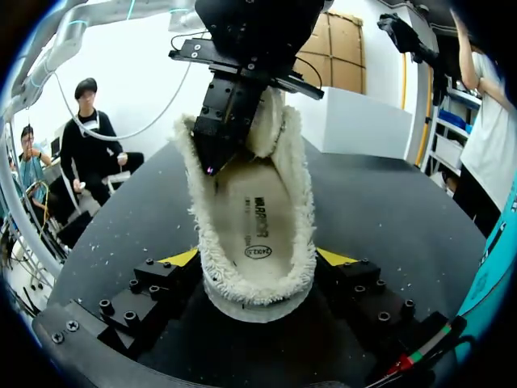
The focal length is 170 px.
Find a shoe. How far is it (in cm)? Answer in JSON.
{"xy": [237, 250], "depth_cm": 10.9}
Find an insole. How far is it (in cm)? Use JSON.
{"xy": [239, 204], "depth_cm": 14.0}
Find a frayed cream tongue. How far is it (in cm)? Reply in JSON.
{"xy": [264, 131], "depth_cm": 14.1}
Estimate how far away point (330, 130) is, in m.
0.318
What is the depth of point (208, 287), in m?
0.080
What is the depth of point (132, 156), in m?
1.181
